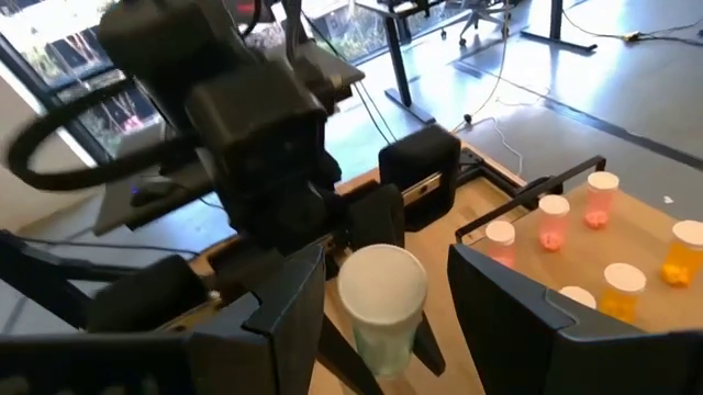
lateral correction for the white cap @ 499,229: Right.
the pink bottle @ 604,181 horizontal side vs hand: Right.
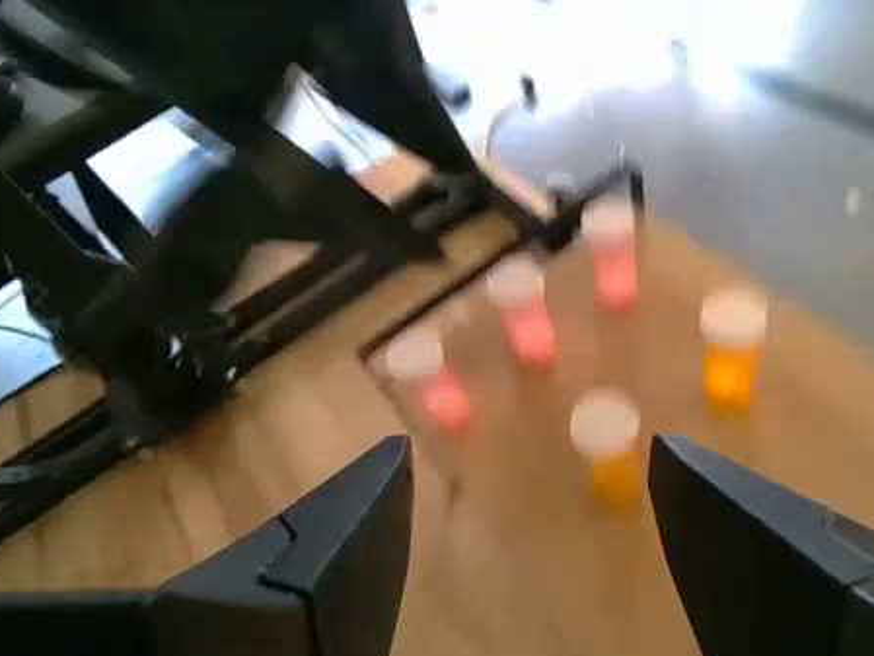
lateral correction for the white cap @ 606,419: Right.
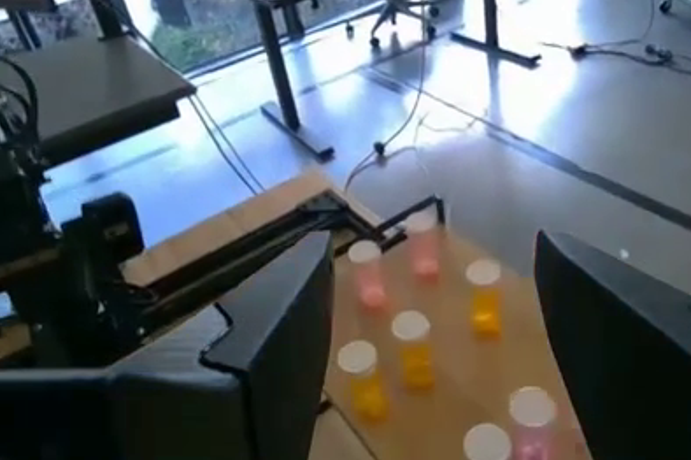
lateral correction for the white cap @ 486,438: Right.
